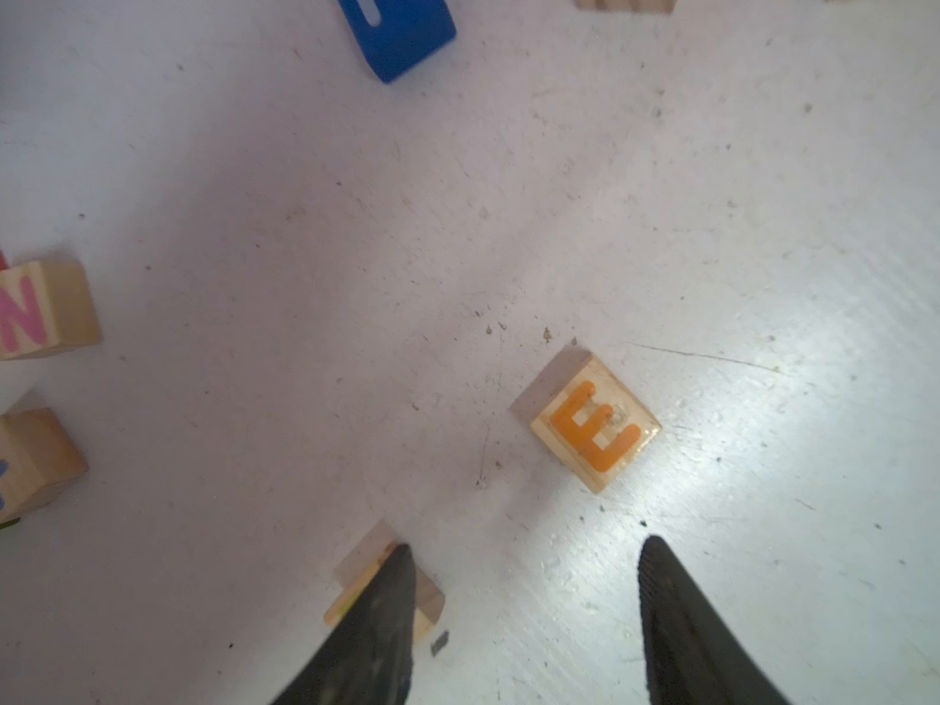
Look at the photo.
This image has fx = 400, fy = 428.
What 3D move, in the hand's own frame, puts the fingertips on the plain blue cube? Give it in centimeters. 3.0 cm left, 11.4 cm up, 8.7 cm forward
How far up or down in the gripper frame must the TCP shift to be aligned with the block seen at (593, 424)? Give it in centimeters. 1.3 cm up
What's the approach distance from the fingertips to the block seen at (593, 424)? Give it in centimeters. around 3.6 cm
lateral offset of the block seen at (593, 424) from the gripper fingers? Give it in centimeters. 2.5 cm right
